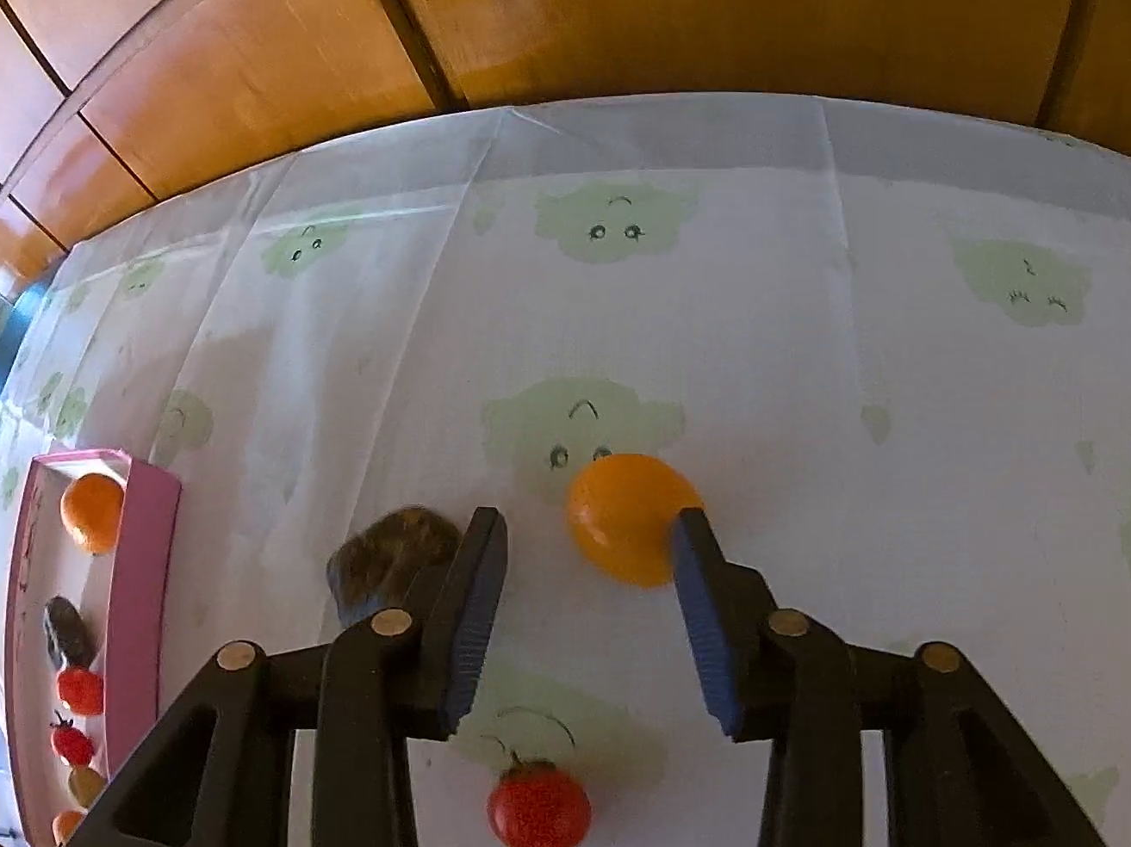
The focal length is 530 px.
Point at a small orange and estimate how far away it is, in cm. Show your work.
Pixel: (623, 500)
Endpoints: (603, 570), (655, 458)
Size in pixels = √((655 − 603)² + (570 − 458)²) = 123 px
True size ≈ 3.3 cm
Distance from the camera = focal length × true size / size in pixels = 530 × 3.3 / 123 = 14.2 cm
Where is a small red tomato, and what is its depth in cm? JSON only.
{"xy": [537, 806], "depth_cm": 10.3}
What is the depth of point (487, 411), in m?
0.18
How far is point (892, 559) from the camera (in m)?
0.13
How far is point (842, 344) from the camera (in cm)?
16.4
